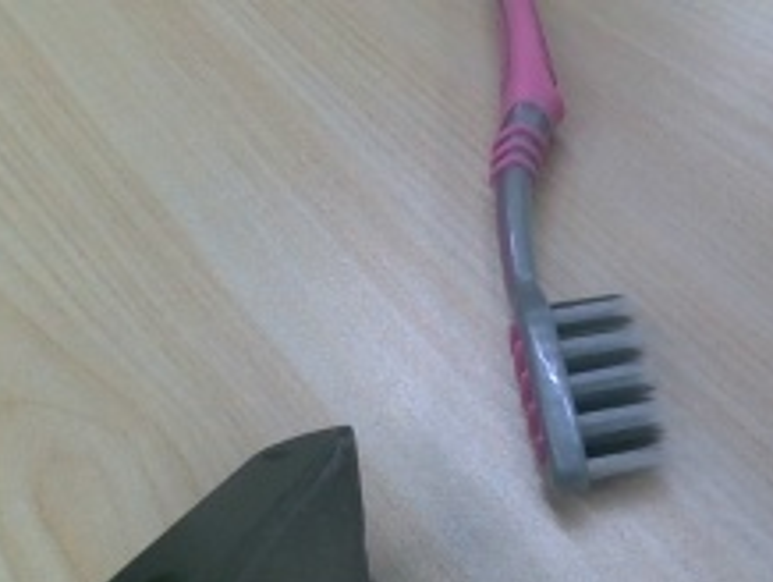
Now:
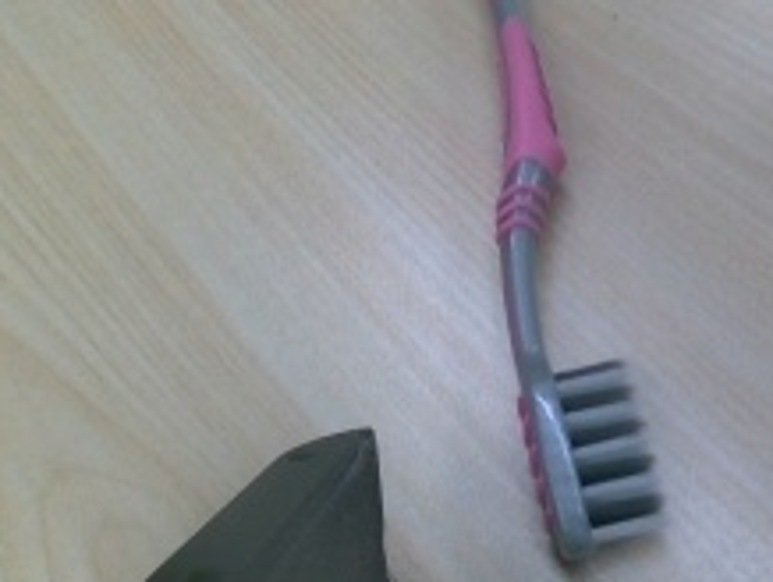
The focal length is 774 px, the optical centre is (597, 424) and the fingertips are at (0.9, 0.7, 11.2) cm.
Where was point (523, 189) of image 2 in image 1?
[520, 131]
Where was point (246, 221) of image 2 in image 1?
[230, 166]
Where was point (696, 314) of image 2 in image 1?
[698, 259]
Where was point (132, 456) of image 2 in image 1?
[90, 388]
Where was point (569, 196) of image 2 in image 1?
[566, 151]
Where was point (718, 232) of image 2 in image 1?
[719, 185]
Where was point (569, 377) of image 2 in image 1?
[565, 307]
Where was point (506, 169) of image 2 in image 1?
[503, 114]
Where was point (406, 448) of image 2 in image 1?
[386, 386]
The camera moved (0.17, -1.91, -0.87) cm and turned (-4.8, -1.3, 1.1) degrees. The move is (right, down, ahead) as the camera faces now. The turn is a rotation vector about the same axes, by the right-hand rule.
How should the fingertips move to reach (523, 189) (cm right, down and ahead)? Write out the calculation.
Same point in image 1: (520, 131)
Lens distortion: small
Corrected for the turn = (520, 131) rotated by (4.8, 1.3, -1.1) degrees = (529, 56)
Parallax in y = 56 - 189 = -133 px
Pixels from centre = 56 - 424 = -368 px
Depth = (focal length * move down - pixels from centre * move ahead) / parallax = (774 * (-1.91) - (-368) * (-0.87)) / (-133) = (-1478.34 - 320.16) / (-133) = -1798.5 / (-133) = 13.5 cm
Right of the camera = (x - centre x) * depth / focal length = (523 - 597) * 13.5 / 774 = -1.3 cm
Down from the camera = (y - centre y) * depth / focal length = (189 - 424) * 13.5 / 774 = -4.1 cm
From the fingertips = (right, down, depth) - fingertips = (-1.3, -4.1, 13.5) - (0.9, 0.7, 11.2) = (-2.2, -4.8, 2.3) cm
Would the fingertips close on that exact spot? no
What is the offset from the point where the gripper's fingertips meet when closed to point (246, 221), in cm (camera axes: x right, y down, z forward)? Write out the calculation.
Same point in image 1: (230, 166)
Lens distortion: small
Corrected for the turn = (230, 166) rotated by (4.8, 1.3, -1.1) degrees = (234, 102)
Parallax in y = 102 - 221 = -119 px
Pixels from centre = 102 - 424 = -322 px
Depth = (focal length * move down - pixels from centre * move ahead) / parallax = (774 * (-1.91) - (-322) * (-0.87)) / (-119) = (-1478.34 - 280.14) / (-119) = -1758.48 / (-119) = 14.8 cm
Right of the camera = (x - centre x) * depth / focal length = (246 - 597) * 14.8 / 774 = -6.7 cm
Down from the camera = (y - centre y) * depth / focal length = (221 - 424) * 14.8 / 774 = -3.9 cm
From the fingertips = (right, down, depth) - fingertips = (-6.7, -3.9, 14.8) - (0.9, 0.7, 11.2) = (-7.6, -4.6, 3.6) cm
Would the fingertips close on that exact spot? no
